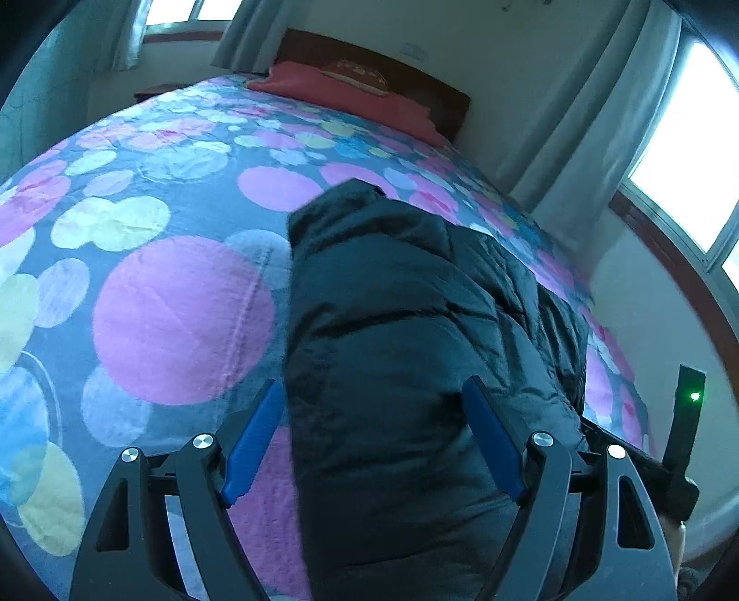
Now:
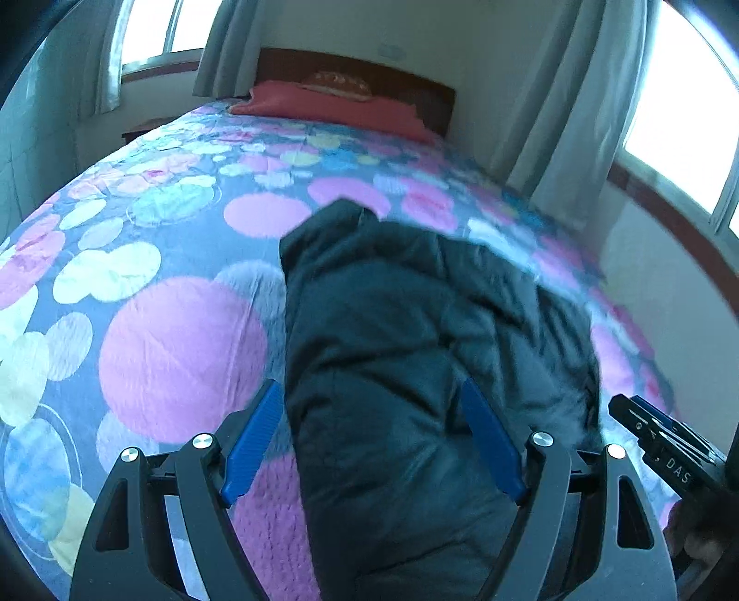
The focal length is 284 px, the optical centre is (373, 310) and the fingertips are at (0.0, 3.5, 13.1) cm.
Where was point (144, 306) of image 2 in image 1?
[148, 260]
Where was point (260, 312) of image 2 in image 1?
[269, 282]
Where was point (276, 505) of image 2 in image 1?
[274, 479]
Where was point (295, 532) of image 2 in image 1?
[293, 509]
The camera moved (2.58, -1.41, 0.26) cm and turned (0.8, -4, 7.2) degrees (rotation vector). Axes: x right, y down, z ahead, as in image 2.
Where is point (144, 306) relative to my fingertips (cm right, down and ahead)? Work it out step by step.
In image 1: (148, 260)
Lens distortion: too large to triangulate
Estimated depth ≈ 21.0 cm
Right of the camera ≈ -22.4 cm
Down from the camera ≈ -0.3 cm
Offset = (right, down, depth) - fingertips = (-22.4, -0.3, 21.0) - (0.0, 3.5, 13.1) = (-22.4, -3.8, 7.9) cm
Between the fingers? no
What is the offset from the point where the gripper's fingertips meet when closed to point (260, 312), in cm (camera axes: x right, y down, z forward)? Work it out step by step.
In image 1: (269, 282)
Lens distortion: small
Corrected for the turn = (269, 282) rotated by (-0.8, 4, -7.2) degrees = (289, 298)
Parallax in x = 289 - 260 = 29 px
Pixels from centre = 289 - 373 = -84 px
Depth = (focal length × move right - pixels from centre × move ahead) / parallax = (284 × 2.58 - (-84) × 0.26) / 29 = (732.72 - (-21.84)) / 29 = 754.56 / 29 = 26.0 cm
Right of the camera ≈ -11.0 cm
Down from the camera ≈ 0.3 cm
Offset = (right, down, depth) - fingertips = (-11.0, 0.3, 26.0) - (0.0, 3.5, 13.1) = (-11.0, -3.2, 12.9) cm
Between the fingers? no
